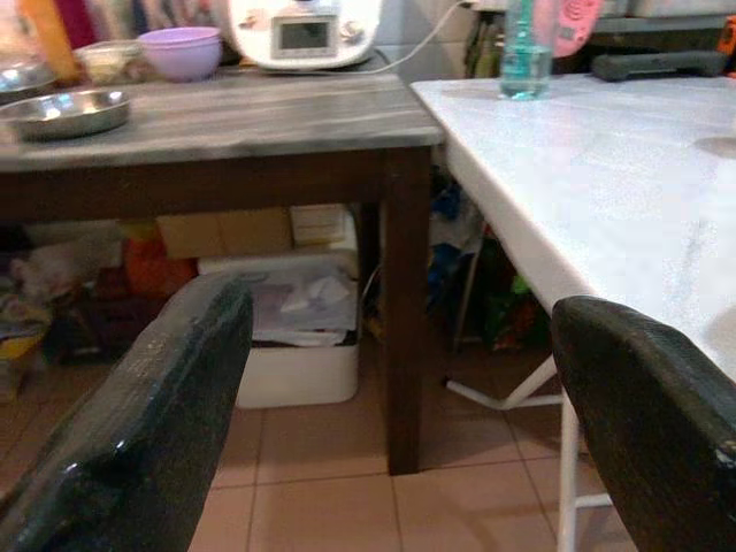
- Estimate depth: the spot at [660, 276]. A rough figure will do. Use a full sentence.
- Measured from the camera, the spot at [660, 276] is 11 inches away.
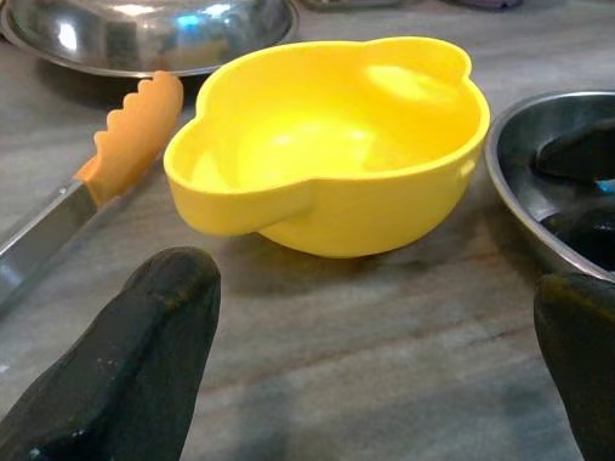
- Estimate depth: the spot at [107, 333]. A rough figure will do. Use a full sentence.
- Measured from the camera, the spot at [107, 333] is 3 inches away.
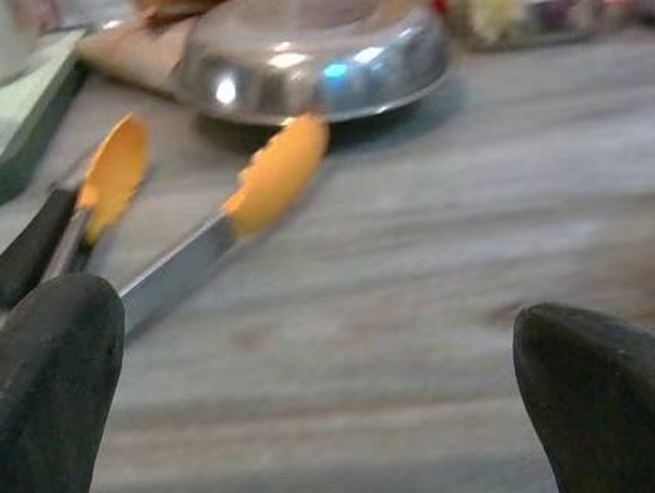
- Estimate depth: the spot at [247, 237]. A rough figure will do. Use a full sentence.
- Measured from the camera, the spot at [247, 237] is 11 inches away.
